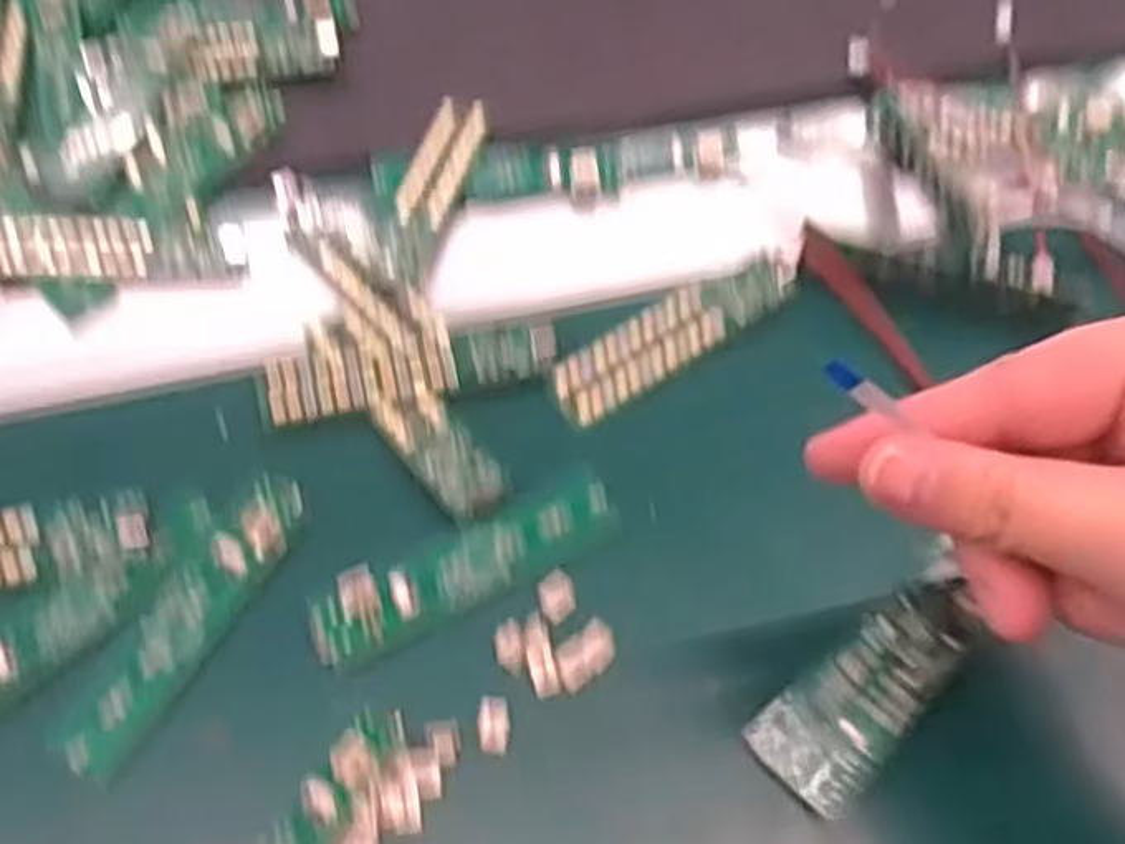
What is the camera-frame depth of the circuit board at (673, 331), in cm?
33.2
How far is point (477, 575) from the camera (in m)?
0.283
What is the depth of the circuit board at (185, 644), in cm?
28.2
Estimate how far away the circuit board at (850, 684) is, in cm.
26.9
